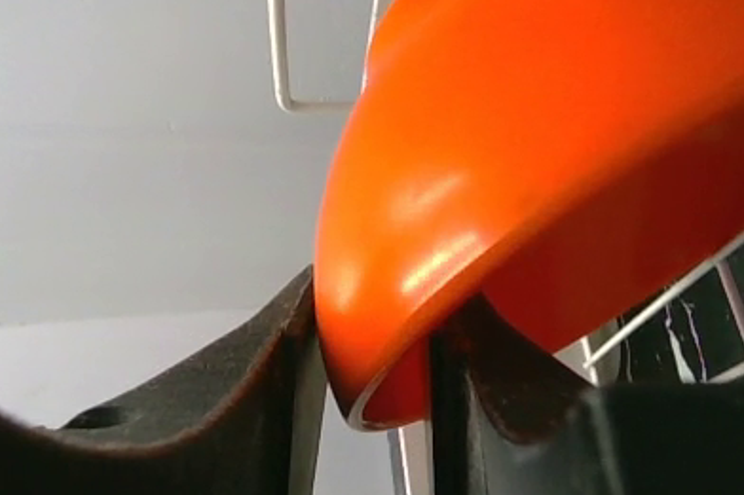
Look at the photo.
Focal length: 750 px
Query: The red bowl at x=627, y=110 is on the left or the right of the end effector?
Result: right
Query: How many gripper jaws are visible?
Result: There are two gripper jaws visible.
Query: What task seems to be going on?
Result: Moving a bowl at a wire rack
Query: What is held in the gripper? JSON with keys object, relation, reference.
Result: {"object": "orange bowl", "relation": "between", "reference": "gripper jaws"}
